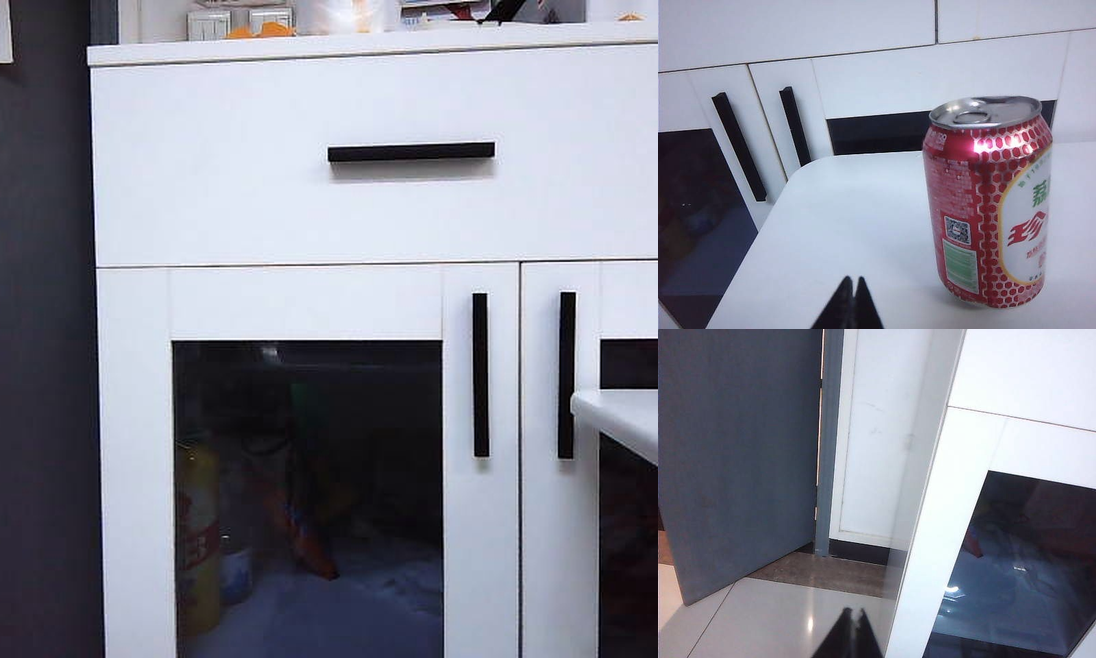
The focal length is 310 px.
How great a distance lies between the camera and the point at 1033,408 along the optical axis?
0.350 m

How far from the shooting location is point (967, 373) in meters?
0.344
